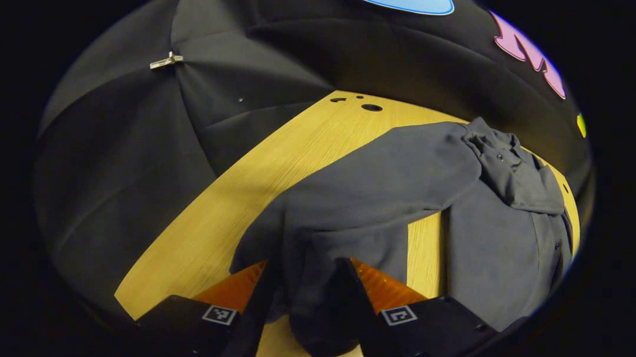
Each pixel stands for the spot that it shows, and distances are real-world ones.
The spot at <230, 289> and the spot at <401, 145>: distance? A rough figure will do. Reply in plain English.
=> Approximately 283 mm.
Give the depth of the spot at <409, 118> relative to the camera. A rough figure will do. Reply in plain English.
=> Somewhere near 386 mm.
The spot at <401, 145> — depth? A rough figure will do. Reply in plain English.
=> It's about 261 mm away.
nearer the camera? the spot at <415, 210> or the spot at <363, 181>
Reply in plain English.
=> That's the spot at <415, 210>.
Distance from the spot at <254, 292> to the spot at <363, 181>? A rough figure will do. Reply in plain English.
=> approx 162 mm
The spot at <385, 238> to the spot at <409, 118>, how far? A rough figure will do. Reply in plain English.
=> About 357 mm, straight-line.
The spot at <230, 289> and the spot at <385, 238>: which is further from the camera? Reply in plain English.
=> The spot at <385, 238>, by depth.
